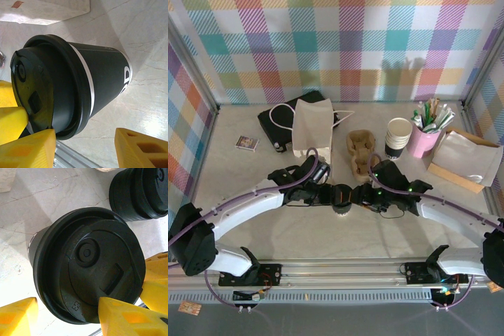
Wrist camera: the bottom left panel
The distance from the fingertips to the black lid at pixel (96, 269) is 3 centimetres.
